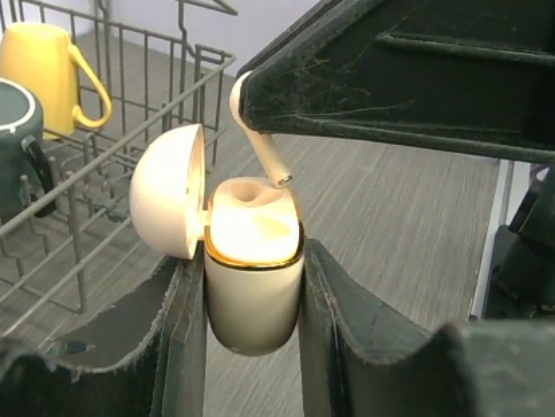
Query: Camera-to-lid @ (166, 189) range?
Result: 10.6 cm.
Query: Compute the depth of the surface at (492, 58) in camera coordinates.
Result: 12.1 cm.
Query: distance from camera to the charging case @ (254, 283)?
Result: 11.0 cm.
Query: which of the surface at (538, 247) and the surface at (408, 97) does the camera see from farther away
Result: The surface at (538, 247).
Query: What's the z-distance of the surface at (212, 44) from the camera?
Result: 85.9 cm.
